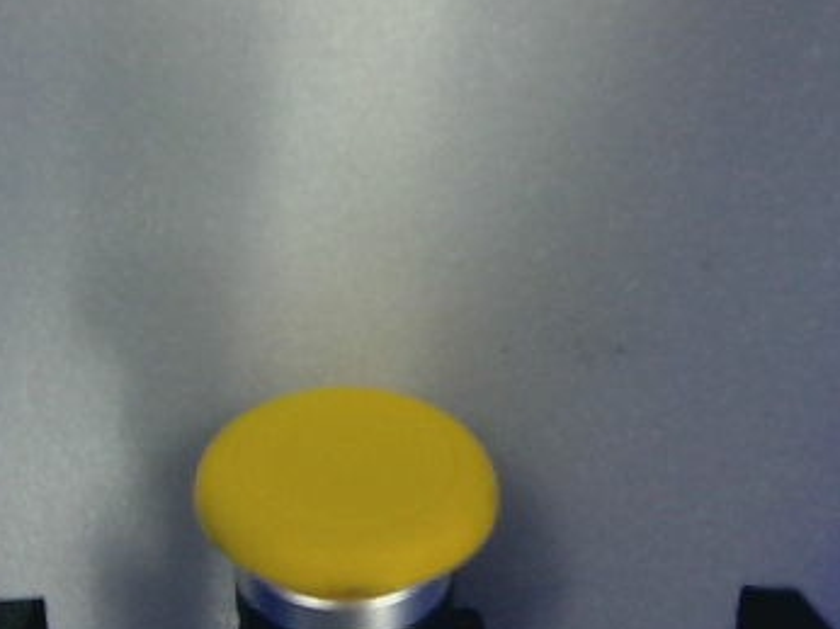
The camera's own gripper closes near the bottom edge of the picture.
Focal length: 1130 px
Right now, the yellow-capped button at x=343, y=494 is 29 millimetres from the gripper tips.
